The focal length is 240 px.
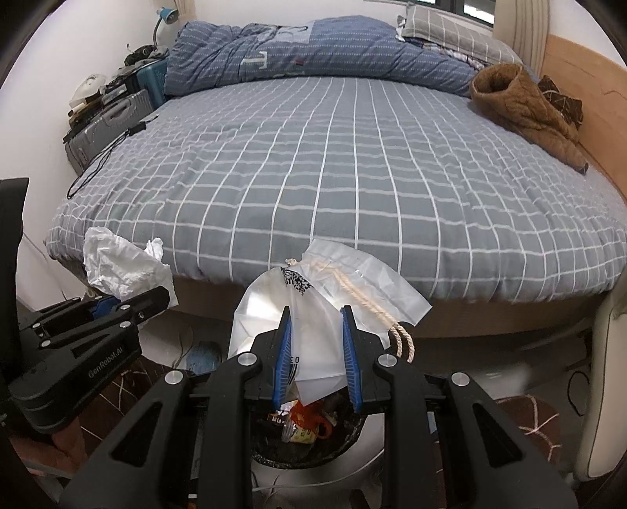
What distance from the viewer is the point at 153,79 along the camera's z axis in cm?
72.2

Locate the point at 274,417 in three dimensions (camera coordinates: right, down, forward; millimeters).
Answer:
(-111, 403, 497)

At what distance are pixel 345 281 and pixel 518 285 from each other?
0.912 feet

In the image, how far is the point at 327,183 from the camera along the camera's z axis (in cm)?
30.8

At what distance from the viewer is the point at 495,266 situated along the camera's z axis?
0.799ft

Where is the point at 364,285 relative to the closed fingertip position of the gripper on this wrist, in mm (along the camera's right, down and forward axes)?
(24, -20, 3)

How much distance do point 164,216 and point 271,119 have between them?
13.18 inches

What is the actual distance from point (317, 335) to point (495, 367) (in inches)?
31.55

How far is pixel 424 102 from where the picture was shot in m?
0.611

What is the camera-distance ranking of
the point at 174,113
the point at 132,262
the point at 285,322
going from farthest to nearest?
the point at 174,113 > the point at 132,262 > the point at 285,322

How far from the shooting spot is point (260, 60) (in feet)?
2.500

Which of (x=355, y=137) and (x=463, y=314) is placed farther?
(x=355, y=137)

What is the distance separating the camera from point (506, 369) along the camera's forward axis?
0.552 metres

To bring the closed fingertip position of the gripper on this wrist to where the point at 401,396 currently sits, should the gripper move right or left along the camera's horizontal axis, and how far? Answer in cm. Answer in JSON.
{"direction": "right", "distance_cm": 2.2}

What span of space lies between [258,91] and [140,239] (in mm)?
732

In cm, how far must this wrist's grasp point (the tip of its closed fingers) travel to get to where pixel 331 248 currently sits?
5.3

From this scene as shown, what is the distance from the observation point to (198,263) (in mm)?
284

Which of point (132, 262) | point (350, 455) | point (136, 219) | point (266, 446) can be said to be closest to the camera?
point (132, 262)

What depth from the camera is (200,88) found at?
0.835 meters

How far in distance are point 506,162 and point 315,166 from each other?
1.343ft

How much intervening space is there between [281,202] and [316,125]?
0.850 ft

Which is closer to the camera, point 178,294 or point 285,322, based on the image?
point 285,322

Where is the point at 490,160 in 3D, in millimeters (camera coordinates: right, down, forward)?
(349, -192, 373)

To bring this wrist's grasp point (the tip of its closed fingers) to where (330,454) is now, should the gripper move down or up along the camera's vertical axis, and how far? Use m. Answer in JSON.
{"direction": "down", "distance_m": 0.305}

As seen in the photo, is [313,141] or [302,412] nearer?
[313,141]

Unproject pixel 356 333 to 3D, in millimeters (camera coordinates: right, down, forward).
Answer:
(15, 31, 92)

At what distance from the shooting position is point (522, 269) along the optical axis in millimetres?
237
